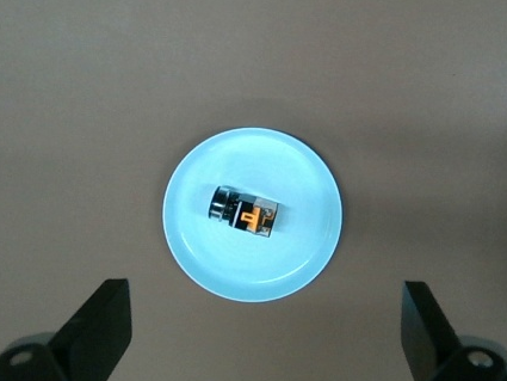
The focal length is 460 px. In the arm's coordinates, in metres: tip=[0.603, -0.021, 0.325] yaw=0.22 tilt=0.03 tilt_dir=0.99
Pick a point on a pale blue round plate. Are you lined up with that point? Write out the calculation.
Pale blue round plate: pixel (309, 252)
Going straight down, the gripper lands at: (278, 170)
Error right in the image ≈ 0.031 m
Error up in the image ≈ -0.090 m
Image right, in the arm's axes = (cos(yaw), sin(yaw)) = (cos(0.22), sin(0.22)) = (0.976, 0.218)
Image up, in the arm's axes = (-sin(yaw), cos(yaw)) = (-0.218, 0.976)
Move = error right × image right + error up × image up = 0.031 × (0.976, 0.218) + (-0.090) × (-0.218, 0.976) = (0.050, -0.081) m
Target = tip + move = (0.603, -0.021) + (0.050, -0.081) = (0.653, -0.102) m
Distance to move = √(0.050² + (-0.081)²) = 0.095 m
Lined up (within 0.02 m)? 0.095 ≥ 0.02, so no
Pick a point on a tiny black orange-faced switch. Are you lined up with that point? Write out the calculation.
Tiny black orange-faced switch: pixel (242, 211)
Going straight down, the gripper lands at: (278, 170)
Error right in the image ≈ -0.036 m
Error up in the image ≈ -0.036 m
Image right, in the arm's axes = (cos(yaw), sin(yaw)) = (cos(0.22), sin(0.22)) = (0.976, 0.218)
Image up, in the arm's axes = (-sin(yaw), cos(yaw)) = (-0.218, 0.976)
Move = error right × image right + error up × image up = -0.036 × (0.976, 0.218) + (-0.036) × (-0.218, 0.976) = (-0.027, -0.043) m
Target = tip + move = (0.603, -0.021) + (-0.027, -0.043) = (0.576, -0.064) m
Distance to move = √((-0.027)² + (-0.043)²) = 0.051 m
Lined up (within 0.02 m)? 0.051 ≥ 0.02, so no
